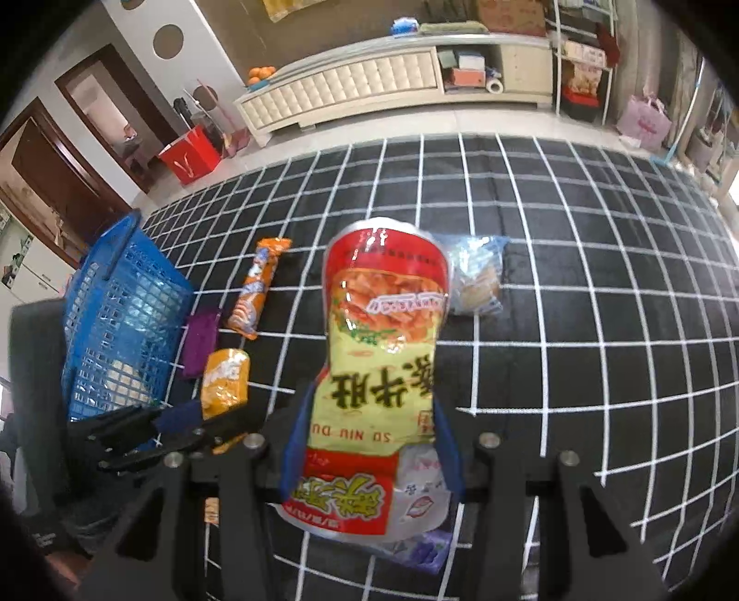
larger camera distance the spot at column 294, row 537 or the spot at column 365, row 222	the spot at column 294, row 537
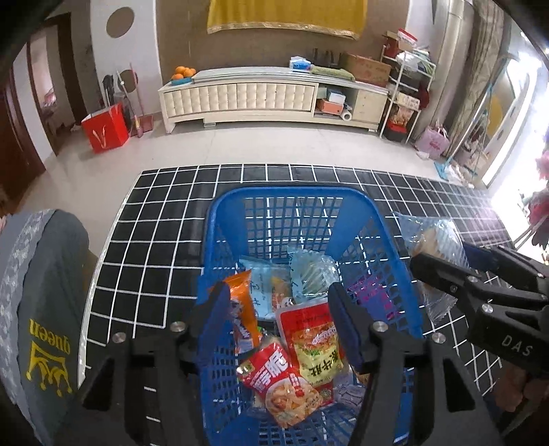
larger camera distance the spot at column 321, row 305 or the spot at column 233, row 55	the spot at column 233, row 55
